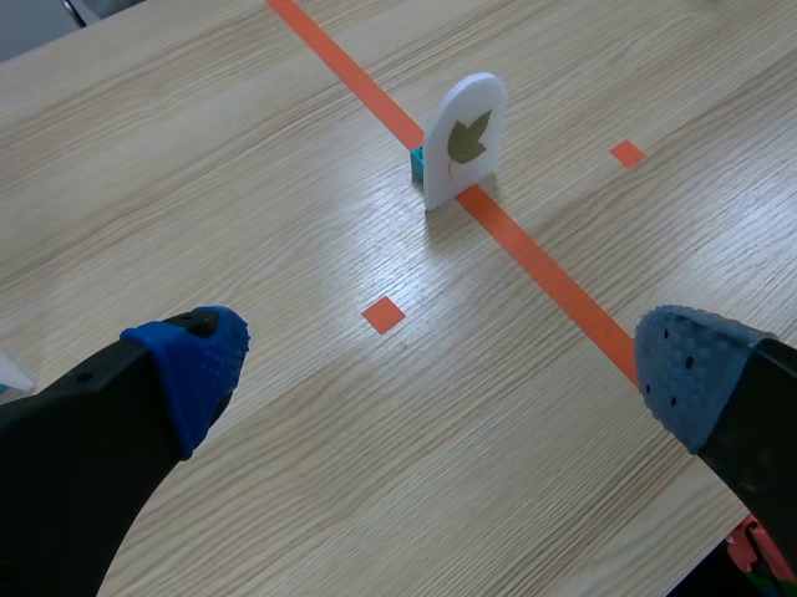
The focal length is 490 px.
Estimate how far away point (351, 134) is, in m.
0.372
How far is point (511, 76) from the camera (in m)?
0.392
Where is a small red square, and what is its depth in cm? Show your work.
Position in the image: (382, 314)
Edges: (372, 326), (394, 305)
Size in pixels = √((394 - 372)² + (326 - 305)²) = 30 px
Real size ≈ 1.9 cm
Depth = focal length · real size / size in pixels = 490 · 1.9 / 30 = 31.0 cm
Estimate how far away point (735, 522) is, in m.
0.253
